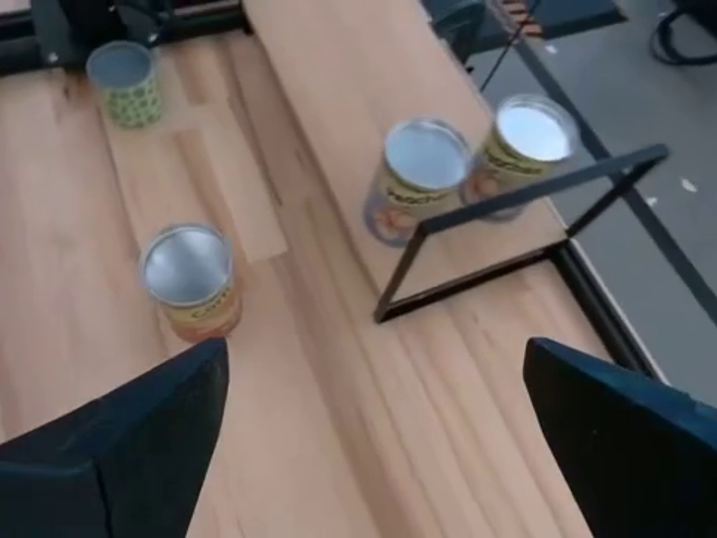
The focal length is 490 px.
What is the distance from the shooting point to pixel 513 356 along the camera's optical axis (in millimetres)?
467

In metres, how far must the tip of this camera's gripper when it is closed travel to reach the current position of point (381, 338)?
0.348

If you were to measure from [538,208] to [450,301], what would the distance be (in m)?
0.127

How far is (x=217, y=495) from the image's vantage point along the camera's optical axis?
378mm

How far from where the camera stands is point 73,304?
1.390ft

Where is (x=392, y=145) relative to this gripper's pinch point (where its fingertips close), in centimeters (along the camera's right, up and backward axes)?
(2.0, 11.3, -26.1)

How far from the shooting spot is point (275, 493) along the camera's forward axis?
1.265 ft

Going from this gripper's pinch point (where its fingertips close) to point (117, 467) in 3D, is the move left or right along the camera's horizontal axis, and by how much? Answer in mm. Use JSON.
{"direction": "left", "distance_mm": 36}

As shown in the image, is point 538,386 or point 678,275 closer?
point 538,386

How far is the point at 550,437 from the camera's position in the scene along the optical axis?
100mm

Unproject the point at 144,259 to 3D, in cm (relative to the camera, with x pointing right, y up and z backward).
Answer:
(-15.4, 0.7, -34.0)

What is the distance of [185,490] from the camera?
8.2 centimetres

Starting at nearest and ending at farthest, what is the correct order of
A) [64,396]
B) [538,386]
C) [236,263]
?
1. [538,386]
2. [64,396]
3. [236,263]

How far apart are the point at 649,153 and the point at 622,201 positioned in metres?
1.484

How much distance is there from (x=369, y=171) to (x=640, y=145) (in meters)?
1.679

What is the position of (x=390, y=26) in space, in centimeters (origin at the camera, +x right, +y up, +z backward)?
(3.7, 28.3, -56.8)

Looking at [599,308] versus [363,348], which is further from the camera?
[599,308]

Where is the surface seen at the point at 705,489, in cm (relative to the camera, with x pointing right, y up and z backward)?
(4.5, -2.9, -6.4)

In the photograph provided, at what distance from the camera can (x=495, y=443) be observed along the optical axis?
43.0 centimetres

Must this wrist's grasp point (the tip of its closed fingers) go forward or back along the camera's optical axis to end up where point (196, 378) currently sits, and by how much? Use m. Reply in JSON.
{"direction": "back", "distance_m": 0.025}

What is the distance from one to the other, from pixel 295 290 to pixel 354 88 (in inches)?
8.98

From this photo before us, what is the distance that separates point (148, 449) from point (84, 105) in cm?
55.8

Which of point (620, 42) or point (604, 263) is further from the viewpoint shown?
point (620, 42)

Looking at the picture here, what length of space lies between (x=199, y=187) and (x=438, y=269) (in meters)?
0.255

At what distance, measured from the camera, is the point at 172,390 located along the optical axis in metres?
0.076

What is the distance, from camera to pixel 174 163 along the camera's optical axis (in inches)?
19.63

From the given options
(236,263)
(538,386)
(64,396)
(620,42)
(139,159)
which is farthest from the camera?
(620,42)
